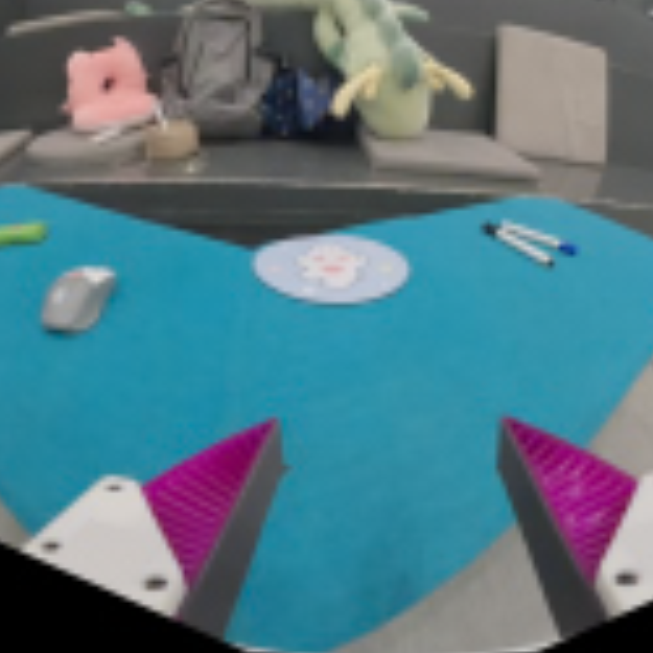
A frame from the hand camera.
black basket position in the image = No black basket in this image
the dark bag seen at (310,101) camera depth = 117 centimeters
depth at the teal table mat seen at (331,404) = 38 centimeters
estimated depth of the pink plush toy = 117 centimeters
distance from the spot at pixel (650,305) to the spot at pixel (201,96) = 119 centimeters
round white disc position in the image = (331,269)
